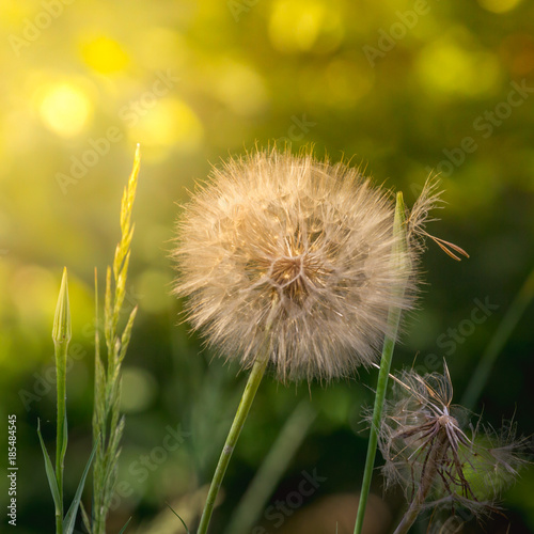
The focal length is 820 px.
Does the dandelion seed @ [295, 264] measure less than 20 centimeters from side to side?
Yes.
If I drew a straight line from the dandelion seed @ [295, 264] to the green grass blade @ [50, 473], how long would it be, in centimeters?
Around 10.3 centimeters.
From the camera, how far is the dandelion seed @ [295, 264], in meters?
That's 0.276 meters.
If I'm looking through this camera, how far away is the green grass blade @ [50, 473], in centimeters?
Close to 25.8 centimeters.
